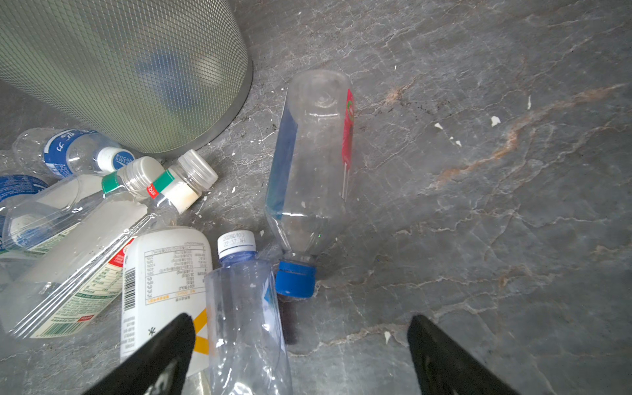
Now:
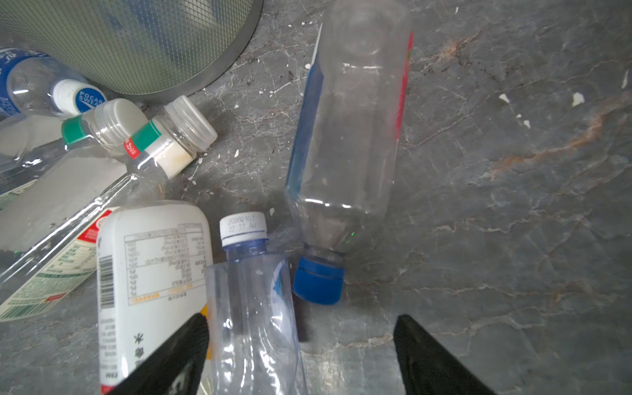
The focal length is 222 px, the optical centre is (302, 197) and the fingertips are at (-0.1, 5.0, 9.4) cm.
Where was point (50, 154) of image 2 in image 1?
[92, 202]
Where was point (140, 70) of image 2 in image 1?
[160, 134]
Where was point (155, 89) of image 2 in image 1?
[171, 147]
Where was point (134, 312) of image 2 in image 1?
[149, 310]
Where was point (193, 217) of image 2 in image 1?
[196, 238]
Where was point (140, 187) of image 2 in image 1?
[157, 224]
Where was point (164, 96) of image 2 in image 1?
[178, 152]
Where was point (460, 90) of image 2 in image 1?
[403, 123]
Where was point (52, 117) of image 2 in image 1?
[95, 175]
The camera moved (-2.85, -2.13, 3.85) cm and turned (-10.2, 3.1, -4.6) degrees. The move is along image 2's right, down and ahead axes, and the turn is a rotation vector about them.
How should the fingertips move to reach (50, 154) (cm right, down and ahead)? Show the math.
Match in image 1: (92, 202)
Lens distortion: small
Corrected for the turn = (92, 202) rotated by (10.2, -3.1, 4.6) degrees = (65, 143)
Shift in x = 65 - 50 = 15 px
Pixels from centre = 65 - 302 = -237 px
Depth = (focal length * move right - pixels from centre * move ahead) / shift = (222 * (-2.85) - (-237) * 3.85) / 15 = (-632.7 - (-912.45)) / 15 = 279.75 / 15 = 18.6 cm
Right of the camera ≈ -21.1 cm
Down from the camera ≈ -3.4 cm
Offset = (right, down, depth) - fingertips = (-21.1, -3.4, 18.6) - (-0.1, 5.0, 9.4) = (-21.0, -8.4, 9.2) cm
Would closing now pinch that exact spot? no
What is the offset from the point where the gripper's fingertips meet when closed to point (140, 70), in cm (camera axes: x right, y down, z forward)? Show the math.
Match in image 1: (160, 134)
Lens distortion: small
Corrected for the turn = (160, 134) rotated by (10.2, -3.1, 4.6) degrees = (138, 72)
Shift in x = 138 - 140 = -2 px, too small to triangulate
Depth by eye ≈ 19.2 cm
Right of the camera ≈ -14.0 cm
Down from the camera ≈ -10.3 cm
Offset = (right, down, depth) - fingertips = (-14.0, -10.3, 19.2) - (-0.1, 5.0, 9.4) = (-13.9, -15.3, 9.8) cm
Would closing now pinch that exact spot? no
